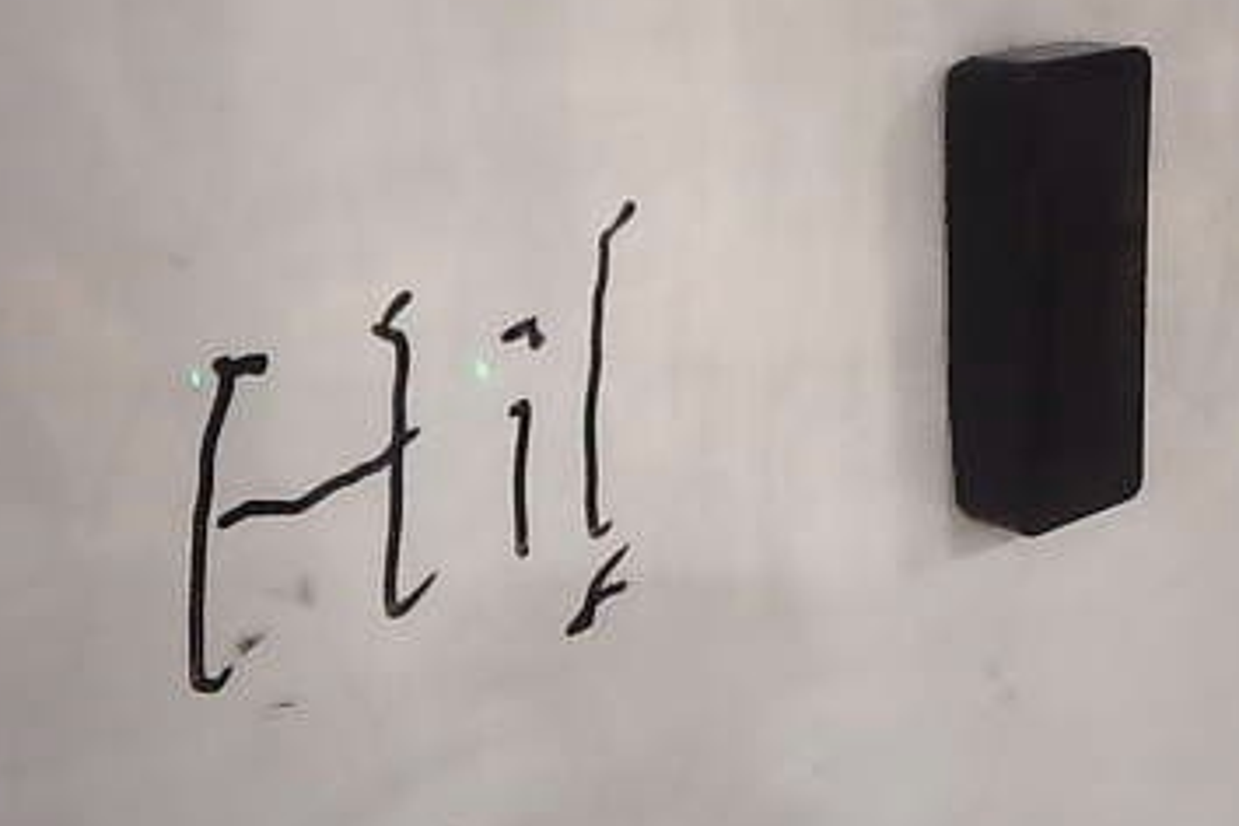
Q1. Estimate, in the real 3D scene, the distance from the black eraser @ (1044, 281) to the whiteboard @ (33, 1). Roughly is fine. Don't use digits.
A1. nine inches

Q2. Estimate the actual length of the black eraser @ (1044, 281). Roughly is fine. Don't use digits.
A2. five inches

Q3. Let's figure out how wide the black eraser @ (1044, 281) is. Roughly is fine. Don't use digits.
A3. two inches

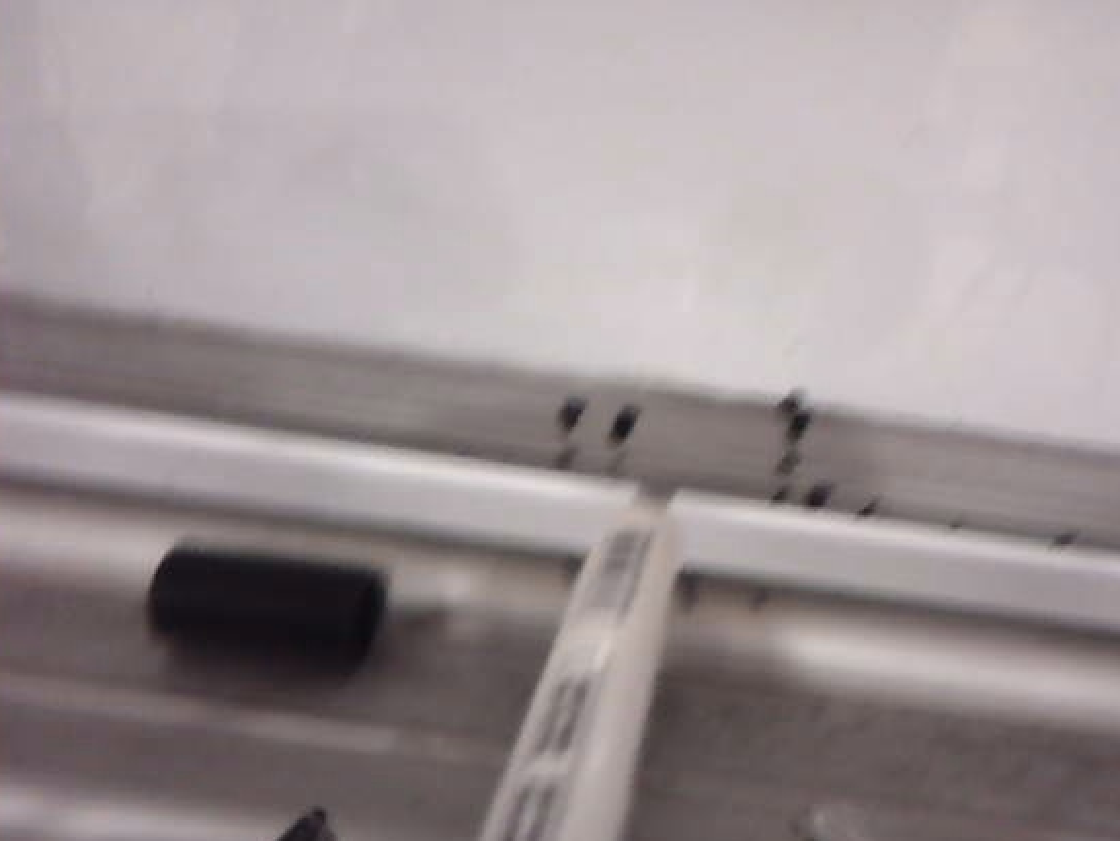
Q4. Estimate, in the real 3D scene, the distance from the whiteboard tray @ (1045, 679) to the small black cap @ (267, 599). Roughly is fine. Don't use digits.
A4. five inches

